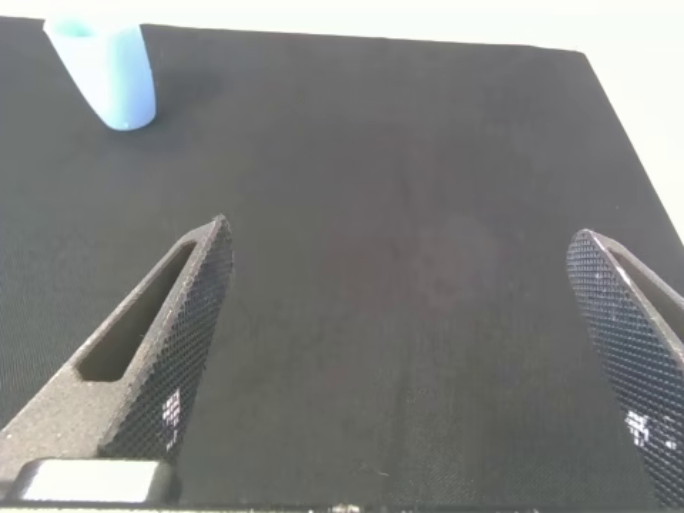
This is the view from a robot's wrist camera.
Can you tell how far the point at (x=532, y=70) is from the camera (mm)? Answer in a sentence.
In this image, the depth of the point at (x=532, y=70) is roughly 581 mm.
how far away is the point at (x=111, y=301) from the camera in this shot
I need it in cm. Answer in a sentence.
From where the picture was taken, the point at (x=111, y=301) is about 34.9 cm away.
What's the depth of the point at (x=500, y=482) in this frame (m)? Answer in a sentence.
The point at (x=500, y=482) appears at a camera distance of 0.266 m.
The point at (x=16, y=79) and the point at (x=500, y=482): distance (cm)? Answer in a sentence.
The straight-line distance between the point at (x=16, y=79) and the point at (x=500, y=482) is 65.3 cm.
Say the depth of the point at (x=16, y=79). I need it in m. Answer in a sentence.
From where the picture was taken, the point at (x=16, y=79) is about 0.559 m away.
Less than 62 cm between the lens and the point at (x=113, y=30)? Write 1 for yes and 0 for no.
1
